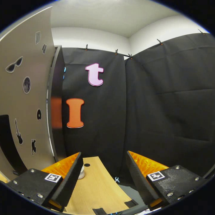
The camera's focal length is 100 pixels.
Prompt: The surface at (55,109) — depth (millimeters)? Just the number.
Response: 393

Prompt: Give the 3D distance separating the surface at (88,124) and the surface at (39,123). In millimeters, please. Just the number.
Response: 536

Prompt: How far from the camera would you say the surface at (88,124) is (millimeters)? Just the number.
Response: 762

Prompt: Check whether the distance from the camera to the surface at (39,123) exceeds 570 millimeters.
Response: no

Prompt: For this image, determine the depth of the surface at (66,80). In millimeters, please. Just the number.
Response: 687

